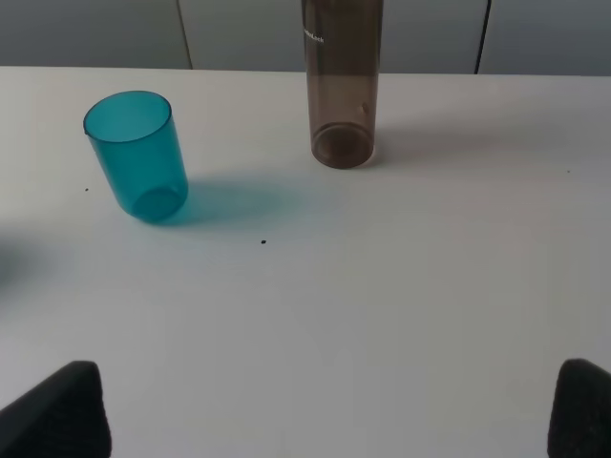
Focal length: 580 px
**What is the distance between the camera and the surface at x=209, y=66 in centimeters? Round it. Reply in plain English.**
It's roughly 78 centimetres from the lens.

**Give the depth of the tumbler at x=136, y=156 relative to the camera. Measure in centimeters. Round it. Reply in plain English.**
42 centimetres from the camera.

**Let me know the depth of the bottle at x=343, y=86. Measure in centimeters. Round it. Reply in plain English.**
It's roughly 45 centimetres from the lens.

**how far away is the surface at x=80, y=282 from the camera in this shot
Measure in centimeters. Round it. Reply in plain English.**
The surface at x=80, y=282 sits about 44 centimetres away.

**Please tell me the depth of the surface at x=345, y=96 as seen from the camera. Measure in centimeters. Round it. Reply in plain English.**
It's roughly 46 centimetres from the lens.

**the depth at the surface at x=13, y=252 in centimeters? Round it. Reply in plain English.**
46 centimetres, roughly.

